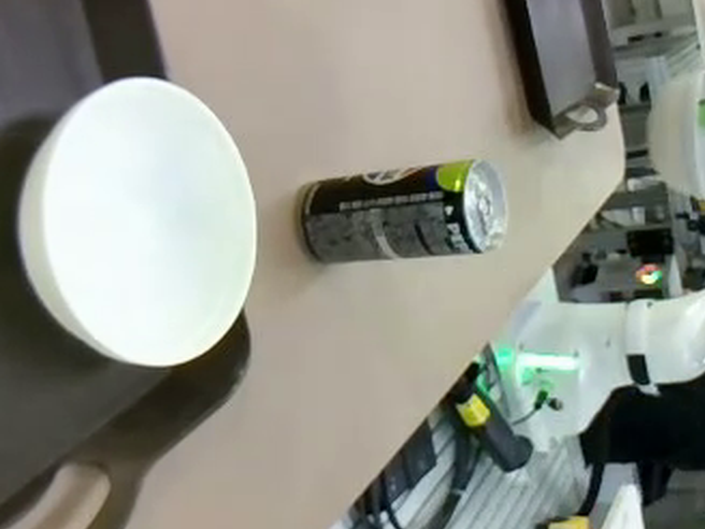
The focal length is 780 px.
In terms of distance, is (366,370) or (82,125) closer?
(82,125)

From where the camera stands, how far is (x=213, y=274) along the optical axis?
34.5 centimetres

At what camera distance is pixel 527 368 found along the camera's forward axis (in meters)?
0.944

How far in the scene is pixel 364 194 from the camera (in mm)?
430

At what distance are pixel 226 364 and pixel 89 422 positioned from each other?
81 millimetres

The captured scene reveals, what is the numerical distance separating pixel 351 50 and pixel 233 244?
22.1cm

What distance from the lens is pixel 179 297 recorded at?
333 mm

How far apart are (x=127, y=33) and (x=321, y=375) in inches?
9.67

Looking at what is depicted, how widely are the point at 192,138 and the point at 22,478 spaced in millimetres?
166

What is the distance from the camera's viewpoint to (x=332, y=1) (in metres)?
0.500

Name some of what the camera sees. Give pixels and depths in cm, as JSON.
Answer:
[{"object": "can", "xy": [405, 213], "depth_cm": 41.4}]

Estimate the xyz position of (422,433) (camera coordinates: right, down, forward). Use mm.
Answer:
(71, 175, 794)

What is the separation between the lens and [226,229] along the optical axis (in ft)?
1.147

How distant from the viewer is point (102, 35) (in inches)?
13.70

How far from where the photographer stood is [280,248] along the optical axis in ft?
1.512

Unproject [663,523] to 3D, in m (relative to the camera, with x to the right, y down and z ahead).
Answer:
(1.103, 0.938, 2.545)

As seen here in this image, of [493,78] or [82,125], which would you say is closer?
[82,125]
